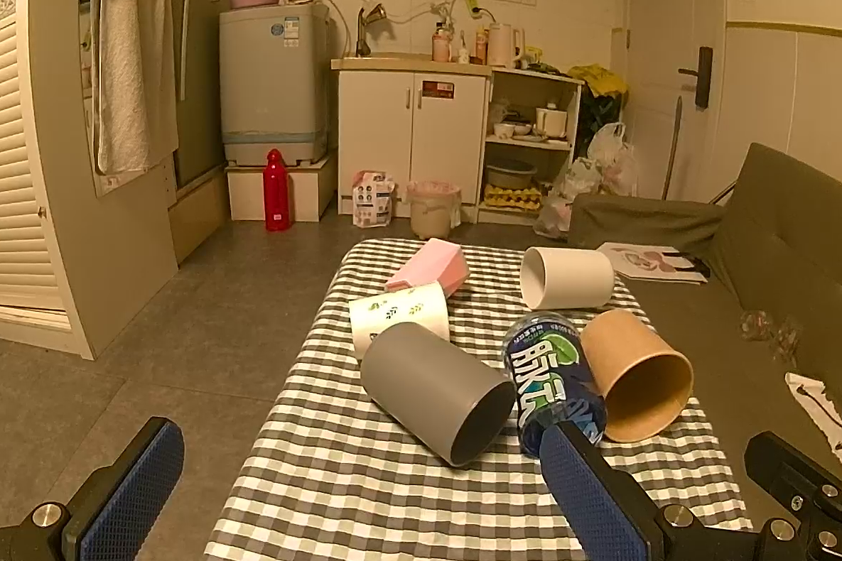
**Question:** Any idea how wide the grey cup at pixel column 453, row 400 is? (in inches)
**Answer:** 2.6 inches

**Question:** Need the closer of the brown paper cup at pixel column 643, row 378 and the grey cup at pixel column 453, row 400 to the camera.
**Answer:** the grey cup

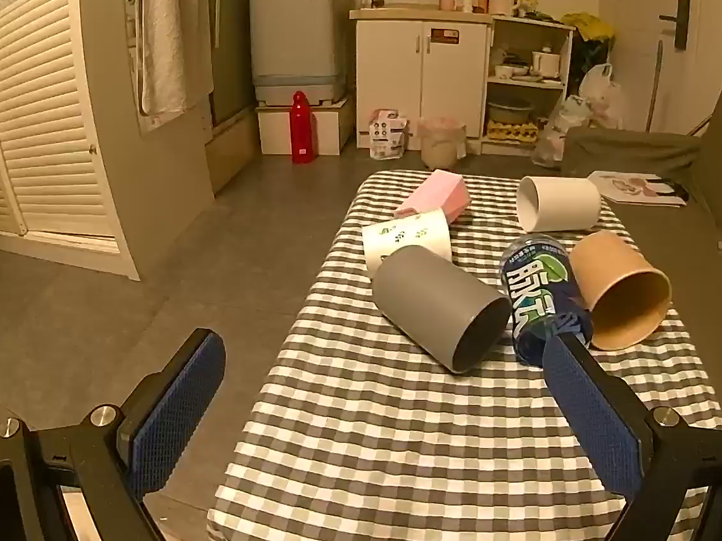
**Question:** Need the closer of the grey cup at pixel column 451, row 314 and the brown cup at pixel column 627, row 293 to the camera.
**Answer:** the grey cup

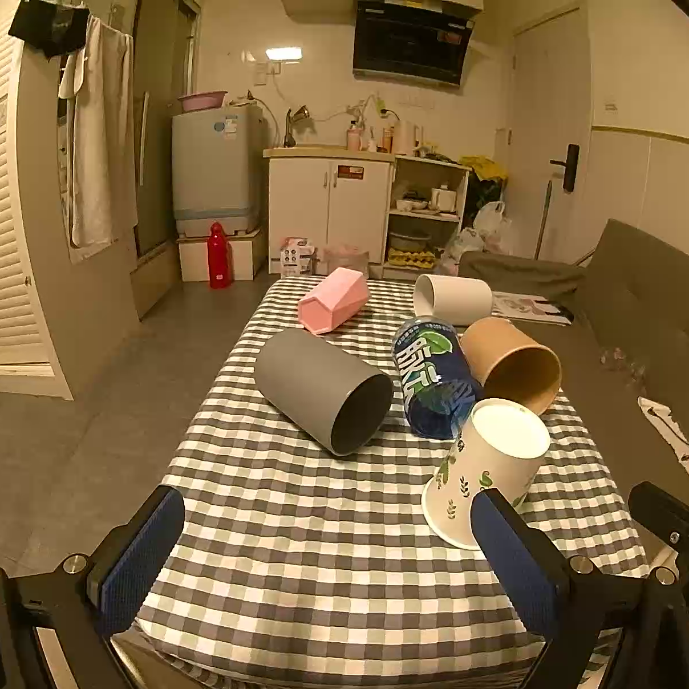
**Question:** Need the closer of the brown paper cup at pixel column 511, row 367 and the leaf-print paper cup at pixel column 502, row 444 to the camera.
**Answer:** the leaf-print paper cup

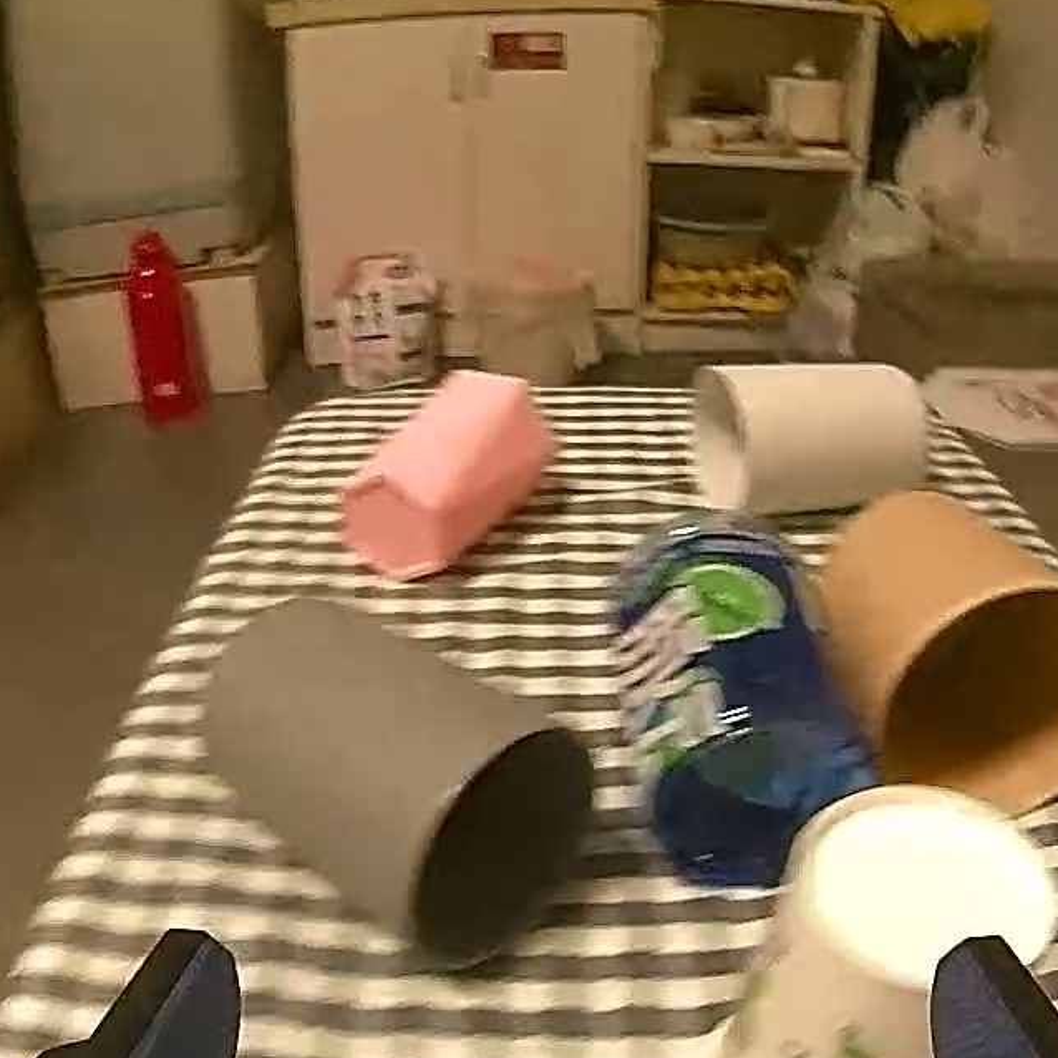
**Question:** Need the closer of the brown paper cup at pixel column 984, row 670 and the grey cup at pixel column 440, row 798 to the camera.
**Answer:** the grey cup

